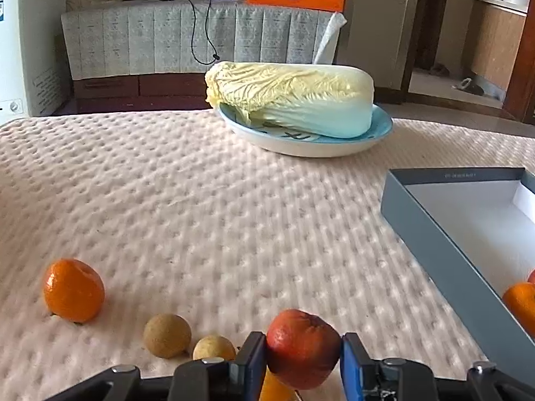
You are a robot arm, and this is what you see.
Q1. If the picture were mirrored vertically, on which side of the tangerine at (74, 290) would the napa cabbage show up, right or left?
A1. right

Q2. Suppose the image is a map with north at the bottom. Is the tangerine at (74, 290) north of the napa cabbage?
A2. yes

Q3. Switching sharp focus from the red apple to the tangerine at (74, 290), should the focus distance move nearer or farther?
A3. farther

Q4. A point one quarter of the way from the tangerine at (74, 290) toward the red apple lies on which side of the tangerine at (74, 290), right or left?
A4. right

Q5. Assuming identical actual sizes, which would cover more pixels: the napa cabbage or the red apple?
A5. the red apple

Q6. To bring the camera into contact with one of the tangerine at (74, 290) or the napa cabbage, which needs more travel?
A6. the napa cabbage

